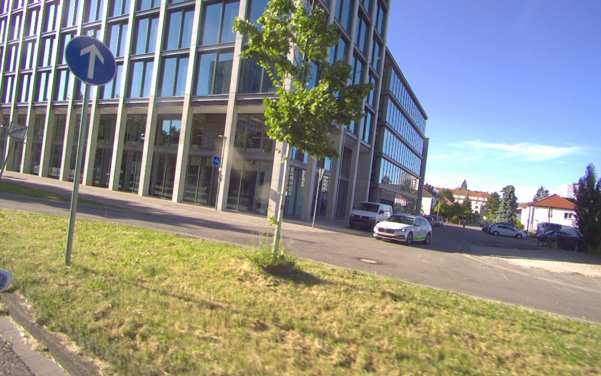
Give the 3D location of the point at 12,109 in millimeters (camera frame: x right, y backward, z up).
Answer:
(-31671, -33749, 9132)

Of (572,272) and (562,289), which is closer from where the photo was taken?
(562,289)

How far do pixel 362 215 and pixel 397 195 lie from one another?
80.4 feet

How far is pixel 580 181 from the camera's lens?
2380 cm

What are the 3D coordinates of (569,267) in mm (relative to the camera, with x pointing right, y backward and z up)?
(10757, -12419, -2760)

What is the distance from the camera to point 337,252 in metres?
9.45

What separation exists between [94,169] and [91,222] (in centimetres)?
2328

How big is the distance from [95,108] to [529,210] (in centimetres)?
8536

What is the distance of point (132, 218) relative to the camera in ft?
37.0

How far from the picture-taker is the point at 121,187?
99.3 feet

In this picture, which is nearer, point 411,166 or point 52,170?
point 52,170

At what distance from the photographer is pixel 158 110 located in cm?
2414

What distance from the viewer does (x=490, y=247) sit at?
68.2ft

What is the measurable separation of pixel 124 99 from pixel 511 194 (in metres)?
78.6

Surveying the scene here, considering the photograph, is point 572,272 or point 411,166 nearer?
point 572,272

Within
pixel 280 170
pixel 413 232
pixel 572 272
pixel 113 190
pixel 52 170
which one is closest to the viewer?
pixel 572 272

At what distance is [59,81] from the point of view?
30823 mm

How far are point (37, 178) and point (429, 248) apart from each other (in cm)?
3441

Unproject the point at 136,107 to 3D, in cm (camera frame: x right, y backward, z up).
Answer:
(-1333, -2484, 685)

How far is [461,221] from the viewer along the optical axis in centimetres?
7253

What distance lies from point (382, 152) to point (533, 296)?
2995 cm

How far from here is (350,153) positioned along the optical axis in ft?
107

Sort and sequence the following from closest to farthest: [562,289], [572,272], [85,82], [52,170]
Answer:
[85,82], [562,289], [572,272], [52,170]
